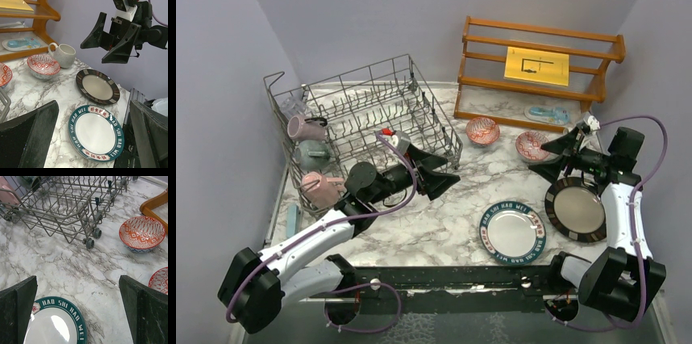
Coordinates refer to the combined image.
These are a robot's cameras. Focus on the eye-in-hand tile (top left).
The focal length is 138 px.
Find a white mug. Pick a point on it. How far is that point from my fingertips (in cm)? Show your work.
Where the fingertips would meet: at (93, 102), depth ≈ 14.9 cm
White mug: at (64, 55), depth ≈ 58.7 cm
Ahead = object depth - fingertip depth = 58.7 - 14.9 = 43.8 cm
Right of the fingertips ≈ -14.8 cm
Down from the fingertips ≈ -15.0 cm
Total distance = √(ahead² + right² + down²) = √(43.8² + (-14.8)² + (-15.0)²) = 48.6 cm
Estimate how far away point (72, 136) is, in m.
0.393
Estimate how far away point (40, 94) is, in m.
0.478
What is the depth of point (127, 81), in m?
0.792
